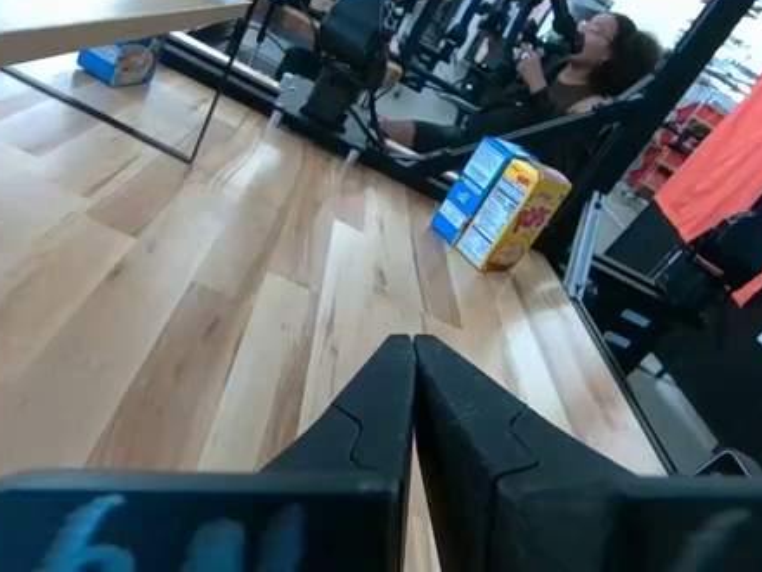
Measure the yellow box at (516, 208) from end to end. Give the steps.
Physical span: about 13.2 cm
Edge pixels: (476, 268), (546, 166)
Apparent span = sqrt((546 - 476)^2 + (268 - 166)^2) = 124 px
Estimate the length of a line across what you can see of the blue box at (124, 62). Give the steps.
Physical span: about 7.8 cm
Edge pixels: (85, 70), (157, 57)
Apparent span = sqrt((157 - 85)^2 + (70 - 57)^2) = 73 px
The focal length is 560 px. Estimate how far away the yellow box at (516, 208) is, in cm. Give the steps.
Distance from the camera = focal length * physical span / apparent span = 560 * 13.2 / 124 = 59.6 cm
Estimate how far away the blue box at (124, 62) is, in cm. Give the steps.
Distance from the camera = focal length * physical span / apparent span = 560 * 7.8 / 73 = 59.8 cm
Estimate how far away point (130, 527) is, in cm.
3.5
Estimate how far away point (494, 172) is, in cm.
60.8
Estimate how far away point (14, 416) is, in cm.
23.3
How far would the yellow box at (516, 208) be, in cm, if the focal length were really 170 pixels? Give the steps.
Distance from the camera = focal length * physical span / apparent span = 170 * 13.2 / 124 = 18.1 cm
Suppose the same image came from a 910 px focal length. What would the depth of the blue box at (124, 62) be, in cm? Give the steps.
Distance from the camera = focal length * physical span / apparent span = 910 * 7.8 / 73 = 97.2 cm
